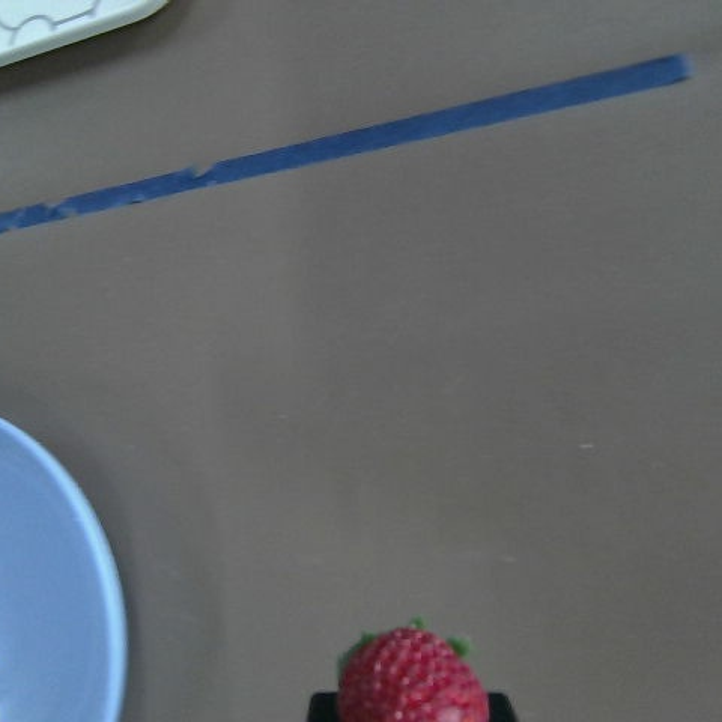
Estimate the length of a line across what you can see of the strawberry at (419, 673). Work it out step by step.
Actual span ≈ 2.6 cm
Opposite edges: (340, 673), (476, 673)
Apparent span = 476 - 340 = 136 px
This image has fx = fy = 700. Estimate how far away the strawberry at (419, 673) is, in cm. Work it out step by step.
Distance from the camera = focal length × actual span / apparent span = 700 × 2.6 / 136 = 13.4 cm
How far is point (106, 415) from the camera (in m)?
0.306
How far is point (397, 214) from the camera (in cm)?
26.8
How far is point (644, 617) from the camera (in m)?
0.226
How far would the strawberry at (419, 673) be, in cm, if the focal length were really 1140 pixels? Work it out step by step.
Distance from the camera = focal length × actual span / apparent span = 1140 × 2.6 / 136 = 21.8 cm
